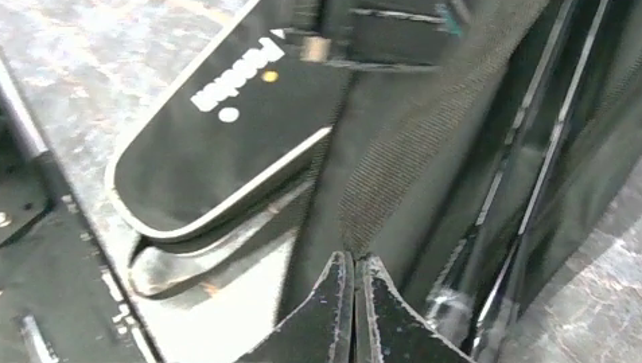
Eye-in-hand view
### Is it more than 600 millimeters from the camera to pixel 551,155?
no

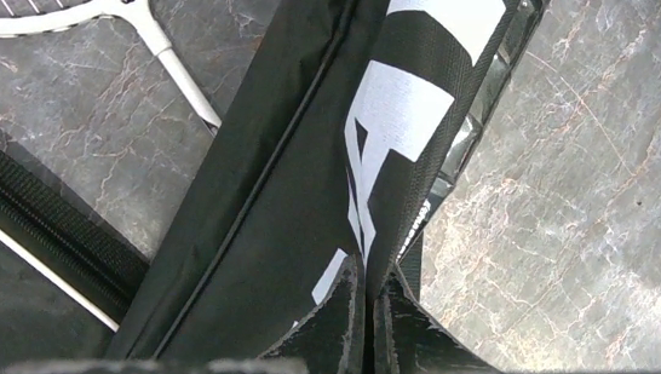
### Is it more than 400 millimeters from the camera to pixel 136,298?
no

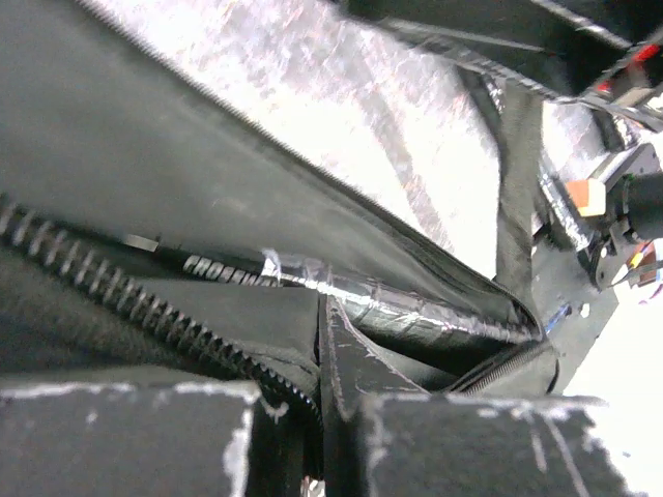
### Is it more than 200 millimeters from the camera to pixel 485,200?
yes

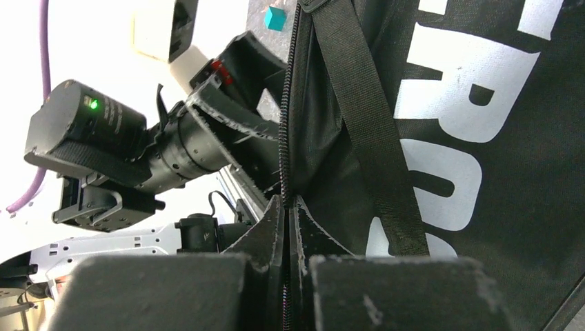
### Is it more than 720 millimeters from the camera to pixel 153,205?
no

